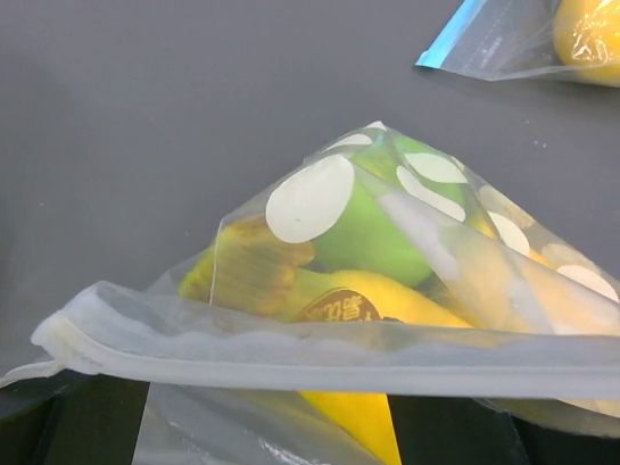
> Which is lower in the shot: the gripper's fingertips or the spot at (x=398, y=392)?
The spot at (x=398, y=392)
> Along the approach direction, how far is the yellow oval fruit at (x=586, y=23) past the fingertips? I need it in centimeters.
About 19.1 cm
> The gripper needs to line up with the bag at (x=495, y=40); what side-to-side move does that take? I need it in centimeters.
Right by 15.3 cm
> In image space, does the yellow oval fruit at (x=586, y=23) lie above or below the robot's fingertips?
Above
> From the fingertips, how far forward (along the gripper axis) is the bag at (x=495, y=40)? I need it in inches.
About 9.0 in
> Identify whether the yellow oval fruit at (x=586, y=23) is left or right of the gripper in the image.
Right
